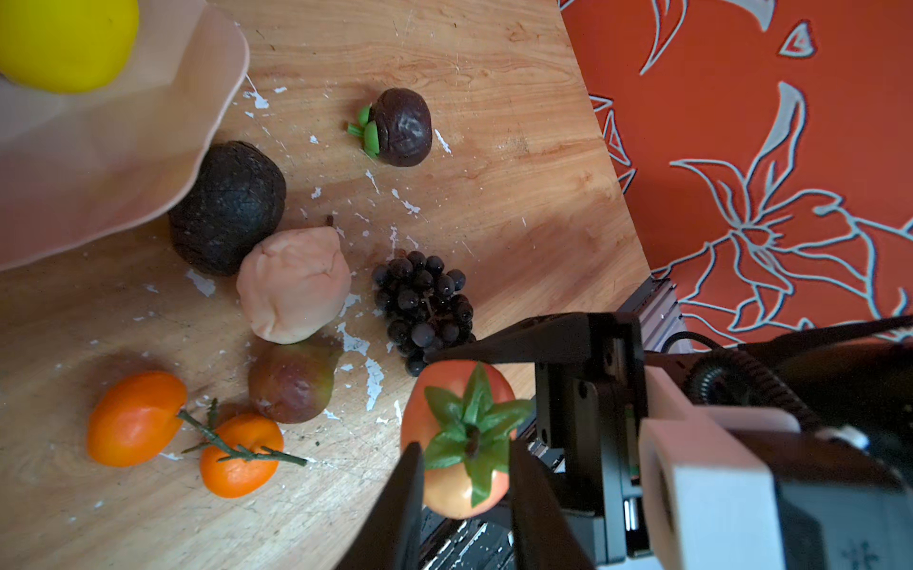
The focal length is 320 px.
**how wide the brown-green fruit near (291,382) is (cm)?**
Looks like 5.1 cm.

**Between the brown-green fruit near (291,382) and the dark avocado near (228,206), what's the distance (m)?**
It's about 0.103 m.

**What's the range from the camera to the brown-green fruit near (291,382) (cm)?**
It's roughly 19.1 cm from the lens.

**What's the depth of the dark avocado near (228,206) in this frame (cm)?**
Roughly 18.6 cm from the viewpoint.

